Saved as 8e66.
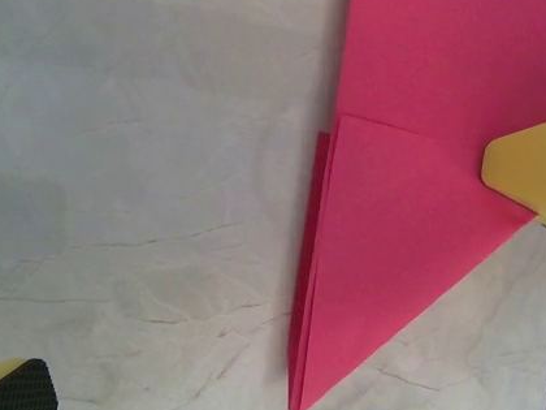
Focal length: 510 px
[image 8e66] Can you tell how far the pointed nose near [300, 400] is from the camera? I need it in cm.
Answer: 16.2 cm
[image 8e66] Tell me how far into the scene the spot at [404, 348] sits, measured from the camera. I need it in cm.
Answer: 18.8 cm
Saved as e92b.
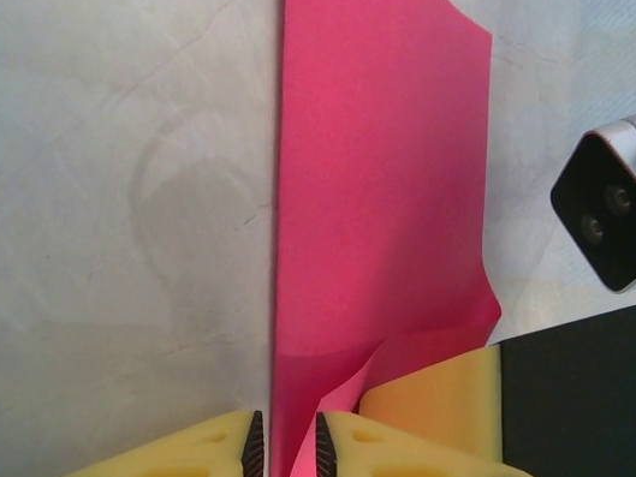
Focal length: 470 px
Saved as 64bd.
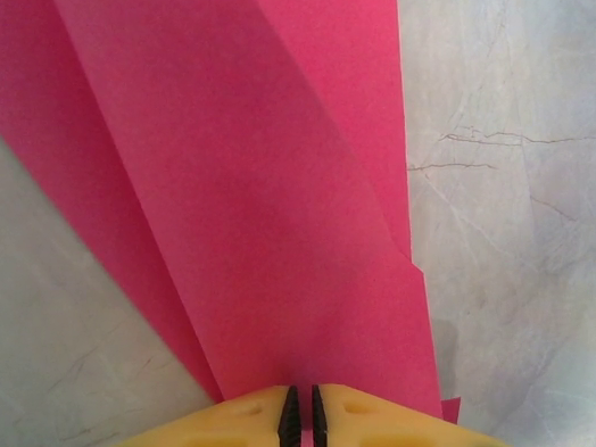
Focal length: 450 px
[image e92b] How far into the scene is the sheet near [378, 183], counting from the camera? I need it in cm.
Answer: 12.4 cm
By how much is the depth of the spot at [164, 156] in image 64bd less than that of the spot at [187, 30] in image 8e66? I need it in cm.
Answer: 8.5 cm
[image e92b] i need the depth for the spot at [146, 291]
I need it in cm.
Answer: 8.0 cm
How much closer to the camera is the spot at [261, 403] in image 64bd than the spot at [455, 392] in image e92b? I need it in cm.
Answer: 2.7 cm
